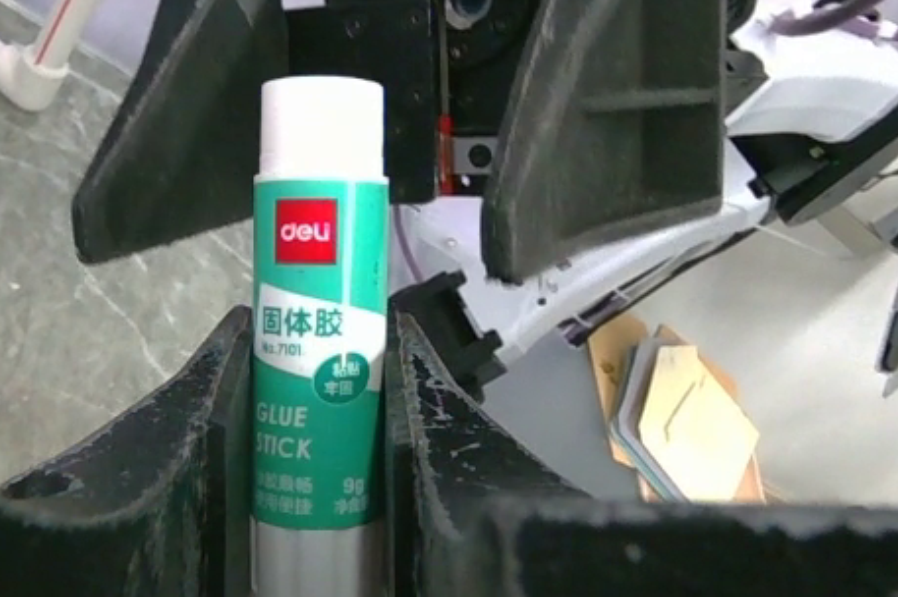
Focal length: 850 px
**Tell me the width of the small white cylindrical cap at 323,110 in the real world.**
0.6 inches or so.

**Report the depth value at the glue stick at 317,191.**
The camera is 4.5 inches from the glue stick at 317,191.

